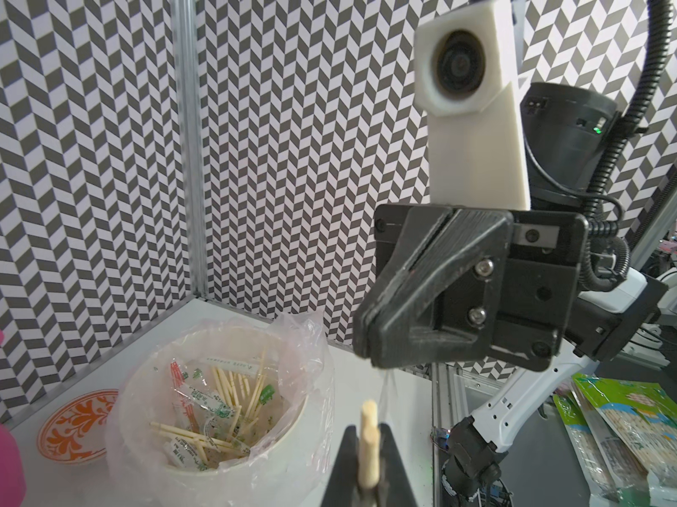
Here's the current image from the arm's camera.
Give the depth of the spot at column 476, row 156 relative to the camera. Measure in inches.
That's 5.3 in.
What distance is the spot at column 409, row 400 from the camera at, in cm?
63.0 cm.
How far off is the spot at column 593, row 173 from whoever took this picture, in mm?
That's 170 mm.
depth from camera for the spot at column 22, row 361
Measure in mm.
I'd estimate 478 mm.
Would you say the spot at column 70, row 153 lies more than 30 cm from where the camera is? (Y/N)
Y
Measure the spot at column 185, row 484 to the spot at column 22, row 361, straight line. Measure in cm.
approx 44.1 cm
